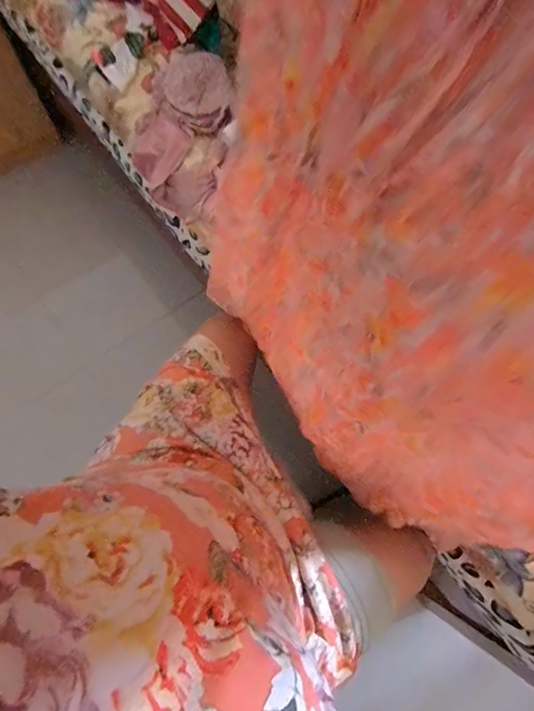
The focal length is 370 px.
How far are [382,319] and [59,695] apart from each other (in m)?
0.26

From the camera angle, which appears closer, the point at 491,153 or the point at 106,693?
the point at 106,693

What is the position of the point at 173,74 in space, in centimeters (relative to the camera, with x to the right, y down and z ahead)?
(-16.6, -49.6, 64.7)

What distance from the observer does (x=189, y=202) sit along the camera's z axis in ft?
2.01

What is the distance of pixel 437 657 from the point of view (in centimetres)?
116.9

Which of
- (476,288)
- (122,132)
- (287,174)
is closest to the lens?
(476,288)

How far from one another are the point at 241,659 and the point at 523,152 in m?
0.29

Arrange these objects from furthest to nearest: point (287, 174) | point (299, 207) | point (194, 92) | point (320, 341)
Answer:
point (194, 92)
point (320, 341)
point (299, 207)
point (287, 174)

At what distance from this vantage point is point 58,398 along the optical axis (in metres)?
0.52

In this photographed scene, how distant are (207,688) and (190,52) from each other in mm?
879

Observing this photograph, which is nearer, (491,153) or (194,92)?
(491,153)

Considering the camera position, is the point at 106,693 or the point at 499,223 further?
the point at 499,223

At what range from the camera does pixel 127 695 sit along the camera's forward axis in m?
0.16

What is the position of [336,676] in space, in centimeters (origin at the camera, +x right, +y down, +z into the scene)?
(8.7, 40.1, 45.8)

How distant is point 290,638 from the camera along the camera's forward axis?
24.0 centimetres

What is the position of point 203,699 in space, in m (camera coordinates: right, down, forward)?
(-0.030, 0.163, 0.174)

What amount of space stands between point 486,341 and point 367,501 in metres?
0.42

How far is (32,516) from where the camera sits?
18.4cm

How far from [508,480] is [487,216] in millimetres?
212

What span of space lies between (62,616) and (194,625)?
7.2 centimetres

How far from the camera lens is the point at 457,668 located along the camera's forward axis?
1125 mm

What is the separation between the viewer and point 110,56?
0.66 meters

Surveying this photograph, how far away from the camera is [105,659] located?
0.539 feet
